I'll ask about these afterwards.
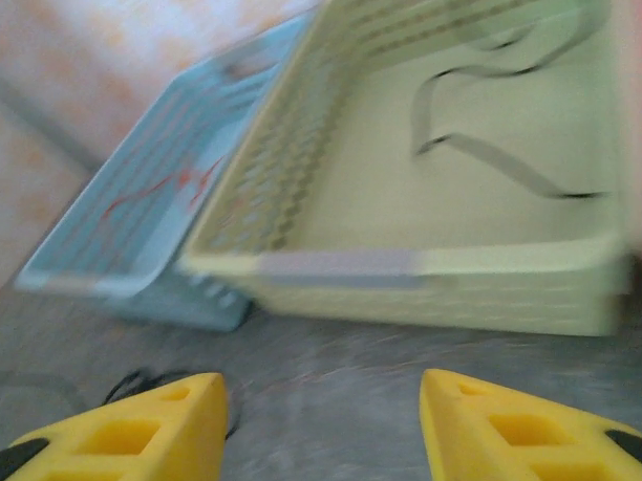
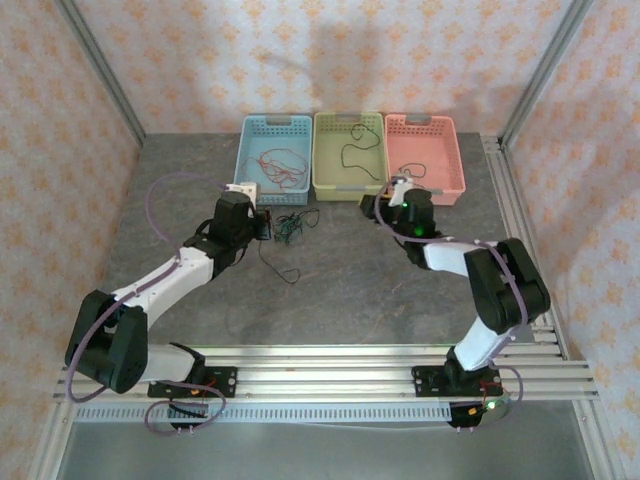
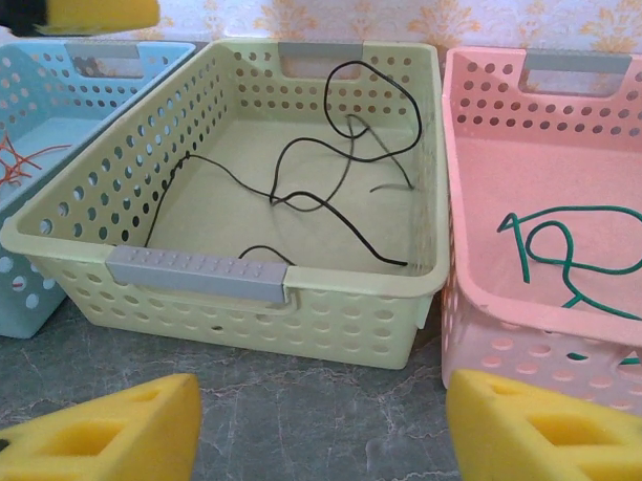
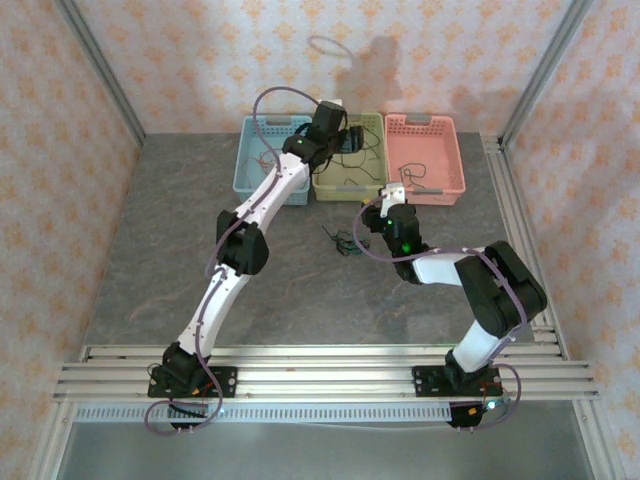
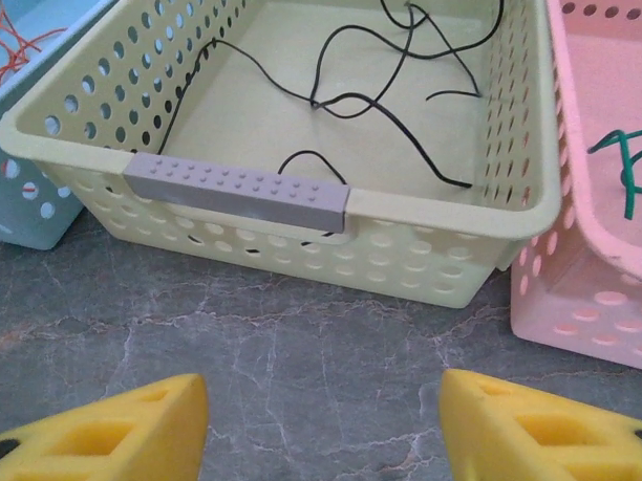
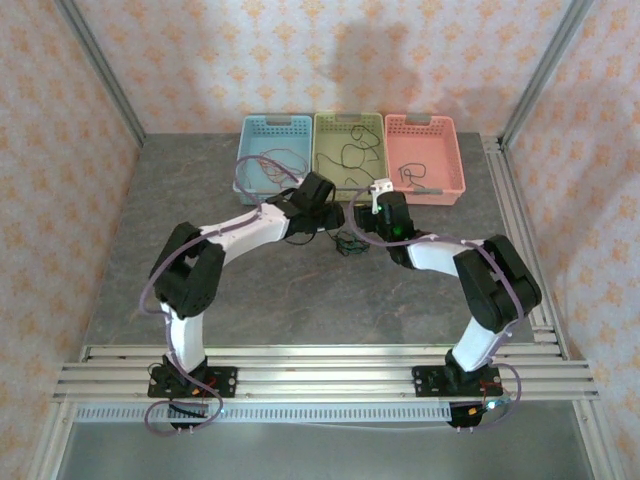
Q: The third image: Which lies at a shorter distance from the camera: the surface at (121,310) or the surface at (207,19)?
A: the surface at (121,310)
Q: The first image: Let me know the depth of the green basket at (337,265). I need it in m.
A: 0.166 m
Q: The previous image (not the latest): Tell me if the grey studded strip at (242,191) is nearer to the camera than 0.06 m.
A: nope
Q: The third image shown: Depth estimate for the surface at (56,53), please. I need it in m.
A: 0.411 m
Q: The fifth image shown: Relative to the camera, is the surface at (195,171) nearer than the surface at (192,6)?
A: yep
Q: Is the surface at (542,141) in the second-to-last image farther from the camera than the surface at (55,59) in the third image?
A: nope
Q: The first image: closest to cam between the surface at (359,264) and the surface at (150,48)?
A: the surface at (359,264)
